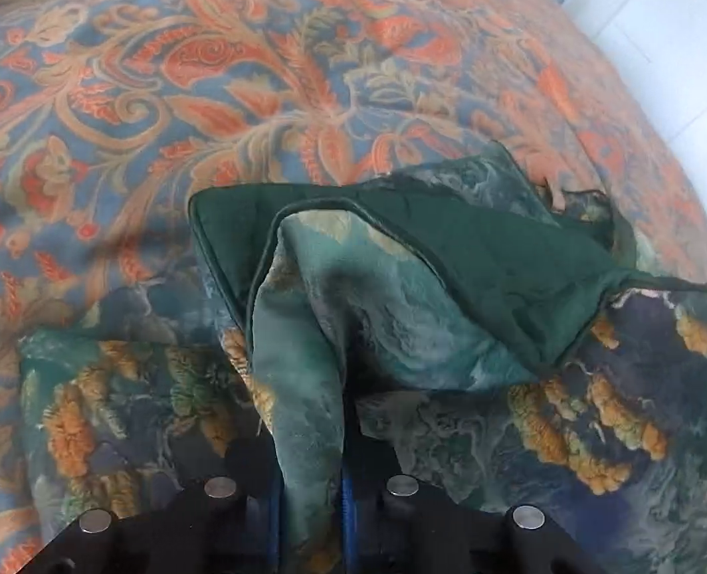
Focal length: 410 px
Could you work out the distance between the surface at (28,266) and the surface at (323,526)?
0.162 m
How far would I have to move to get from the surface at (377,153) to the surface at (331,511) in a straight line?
0.223 m
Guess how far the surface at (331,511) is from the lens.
0.082 m
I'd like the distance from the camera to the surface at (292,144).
0.234 m
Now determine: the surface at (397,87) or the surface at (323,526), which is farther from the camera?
The surface at (397,87)
